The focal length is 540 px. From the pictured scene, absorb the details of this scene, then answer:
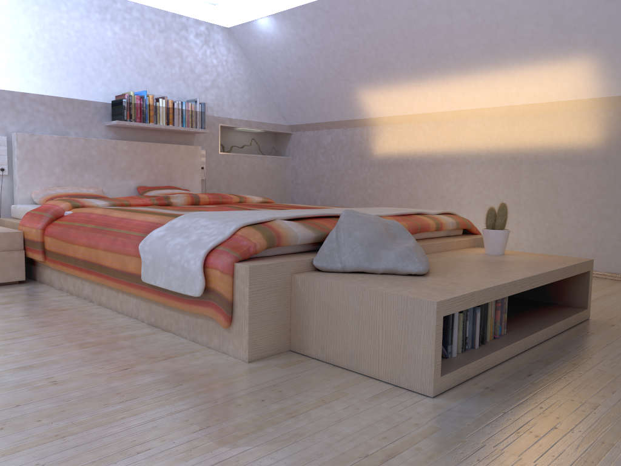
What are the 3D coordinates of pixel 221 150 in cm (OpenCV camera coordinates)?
(-97, -90, 585)

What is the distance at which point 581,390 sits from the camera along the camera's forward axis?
5.78 feet

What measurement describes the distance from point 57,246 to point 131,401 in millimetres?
1791

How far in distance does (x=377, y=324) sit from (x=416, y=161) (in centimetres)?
346

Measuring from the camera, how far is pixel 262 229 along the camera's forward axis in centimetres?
214

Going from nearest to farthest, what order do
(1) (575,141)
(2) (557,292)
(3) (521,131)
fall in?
(2) (557,292) → (1) (575,141) → (3) (521,131)

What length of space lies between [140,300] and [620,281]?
329 cm

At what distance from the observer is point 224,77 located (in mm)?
5437

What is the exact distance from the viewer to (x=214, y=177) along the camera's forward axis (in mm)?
5447

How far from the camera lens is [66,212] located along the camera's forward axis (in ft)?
10.8

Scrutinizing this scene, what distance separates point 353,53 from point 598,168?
223 centimetres

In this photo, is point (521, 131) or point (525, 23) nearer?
point (525, 23)

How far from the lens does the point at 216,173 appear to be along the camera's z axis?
5.46 meters

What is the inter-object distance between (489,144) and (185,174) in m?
2.76

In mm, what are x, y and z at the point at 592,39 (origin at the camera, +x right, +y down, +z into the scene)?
(1875, -1290, 3580)

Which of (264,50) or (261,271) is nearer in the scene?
(261,271)

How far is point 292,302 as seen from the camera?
2096 millimetres

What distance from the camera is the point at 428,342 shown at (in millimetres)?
1673

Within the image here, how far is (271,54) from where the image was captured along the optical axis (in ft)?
17.6

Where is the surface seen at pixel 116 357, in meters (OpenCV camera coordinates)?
(-0.72, 0.46, 2.00)

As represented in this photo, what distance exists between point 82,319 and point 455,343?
1706mm

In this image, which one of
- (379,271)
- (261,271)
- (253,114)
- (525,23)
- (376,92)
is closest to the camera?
(261,271)
